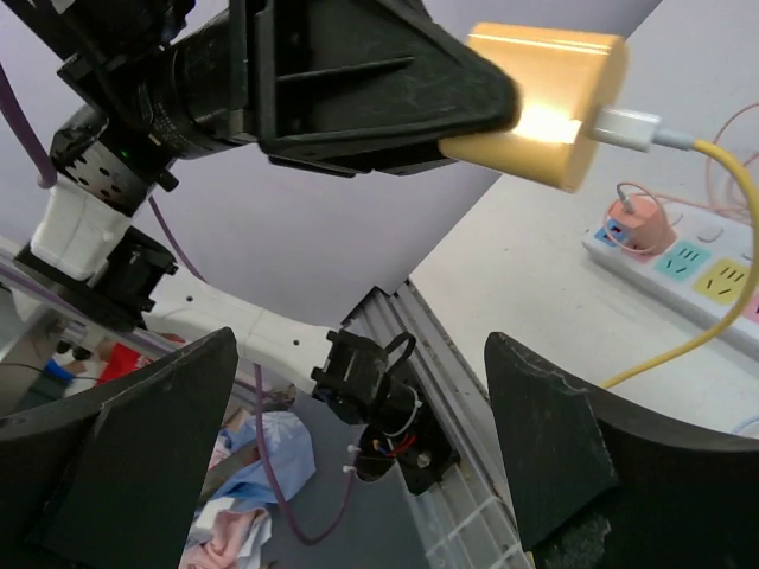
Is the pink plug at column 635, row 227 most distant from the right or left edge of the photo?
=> left
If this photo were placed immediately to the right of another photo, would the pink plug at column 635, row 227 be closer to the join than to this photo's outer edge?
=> no
